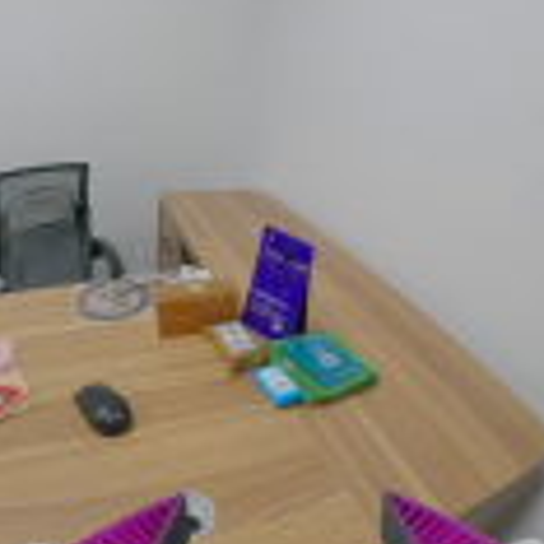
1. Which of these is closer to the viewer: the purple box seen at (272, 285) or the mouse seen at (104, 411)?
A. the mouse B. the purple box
A. the mouse
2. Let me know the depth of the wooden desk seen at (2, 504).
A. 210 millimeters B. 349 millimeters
B. 349 millimeters
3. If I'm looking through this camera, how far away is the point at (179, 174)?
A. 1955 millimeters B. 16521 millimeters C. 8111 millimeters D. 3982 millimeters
A. 1955 millimeters
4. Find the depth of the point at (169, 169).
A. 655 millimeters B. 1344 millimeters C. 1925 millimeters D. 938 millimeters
C. 1925 millimeters
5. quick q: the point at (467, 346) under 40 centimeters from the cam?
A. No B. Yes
A. No
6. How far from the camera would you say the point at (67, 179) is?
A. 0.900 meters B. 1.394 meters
B. 1.394 meters
